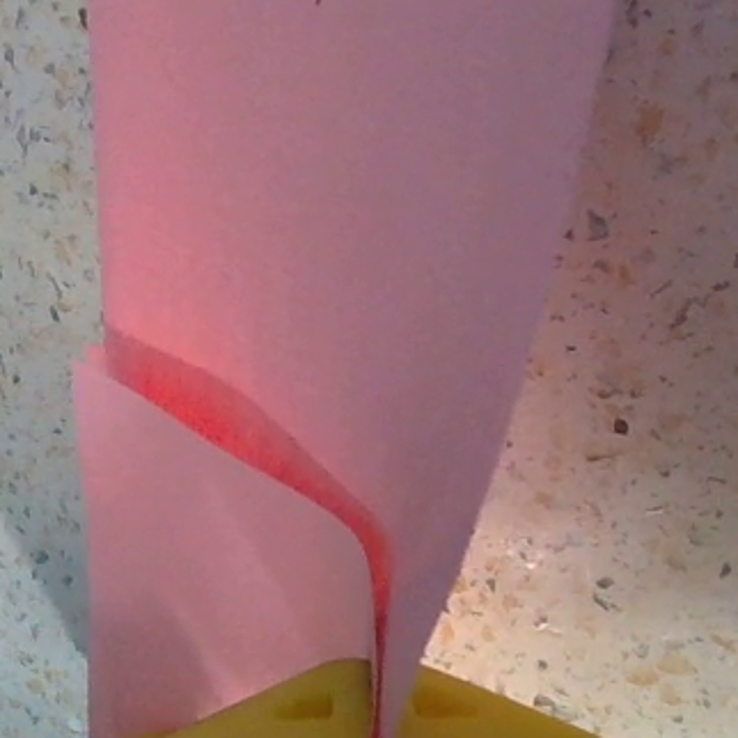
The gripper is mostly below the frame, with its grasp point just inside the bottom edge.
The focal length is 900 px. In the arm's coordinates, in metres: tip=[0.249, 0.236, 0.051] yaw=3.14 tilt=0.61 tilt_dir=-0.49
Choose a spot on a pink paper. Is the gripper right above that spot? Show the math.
Pink paper: pixel (351, 12)
Where the gripper would land: (527, 570)
Offset right in the image ≈ -0.016 m
Offset up in the image ≈ 0.074 m
Image right, in the arm's axes = (cos(yaw), sin(yaw)) = (cos(3.14), sin(3.14)) = (-1.000, 0.002)
Image up, in the arm's axes = (-sin(yaw), cos(yaw)) = (-0.002, -1.000)
Move = offset right · image right + offset up · image up = -0.016 · (-1.000, 0.002) + 0.074 · (-0.002, -1.000) = (0.016, -0.074) m
Goal = tip + move = (0.249, 0.236) + (0.016, -0.074) = (0.265, 0.162) m
Distance to move = √(0.016² + (-0.074)²) = 0.076 m
Lined up (within 0.02 m)? 0.076 ≥ 0.02, so no
